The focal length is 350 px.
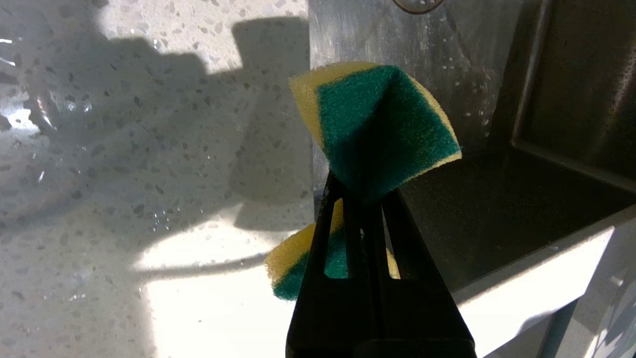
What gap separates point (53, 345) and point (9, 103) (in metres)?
0.10

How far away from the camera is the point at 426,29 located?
432mm

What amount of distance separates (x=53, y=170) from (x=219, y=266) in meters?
0.07

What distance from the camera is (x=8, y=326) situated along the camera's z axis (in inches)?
5.18

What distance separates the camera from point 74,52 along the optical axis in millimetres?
111

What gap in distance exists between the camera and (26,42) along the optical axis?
105 mm

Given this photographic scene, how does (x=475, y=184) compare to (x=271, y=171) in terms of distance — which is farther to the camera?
(x=475, y=184)

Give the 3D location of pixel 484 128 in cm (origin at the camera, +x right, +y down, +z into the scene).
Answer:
(26.0, -7.9, 53.7)

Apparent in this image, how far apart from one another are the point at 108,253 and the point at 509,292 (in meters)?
0.33

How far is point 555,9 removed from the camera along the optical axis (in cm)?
48.5

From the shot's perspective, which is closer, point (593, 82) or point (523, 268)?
point (523, 268)

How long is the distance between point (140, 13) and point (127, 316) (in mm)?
122

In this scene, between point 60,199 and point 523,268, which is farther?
point 523,268

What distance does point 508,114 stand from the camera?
54.8 cm

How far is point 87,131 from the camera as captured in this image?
0.394 ft

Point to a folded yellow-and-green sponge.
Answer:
(375, 128)

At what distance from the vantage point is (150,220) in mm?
141

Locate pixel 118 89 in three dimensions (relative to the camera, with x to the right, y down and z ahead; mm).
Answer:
(-68, -30, 120)
